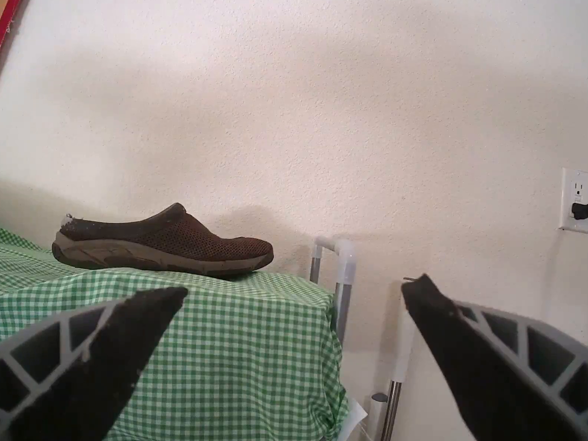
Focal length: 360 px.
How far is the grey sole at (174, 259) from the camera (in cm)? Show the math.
Actual span ~ 23.3 cm
Opposite edges: (52, 248), (260, 267)
Span in the image = sqrt((260 - 52)**2 + (267 - 248)**2) = 209 px
Depth = focal length * actual span / span in the image = 360 * 23.3 / 209 = 40.1 cm
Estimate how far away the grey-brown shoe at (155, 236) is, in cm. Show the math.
Actual span ~ 25.0 cm
Opposite edges: (58, 231), (270, 244)
Span in the image = sqrt((270 - 58)**2 + (244 - 231)**2) = 212 px
Depth = focal length * actual span / span in the image = 360 * 25.0 / 212 = 42.5 cm
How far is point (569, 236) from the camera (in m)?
0.594
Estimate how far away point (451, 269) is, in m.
0.587
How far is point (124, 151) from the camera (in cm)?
61.0
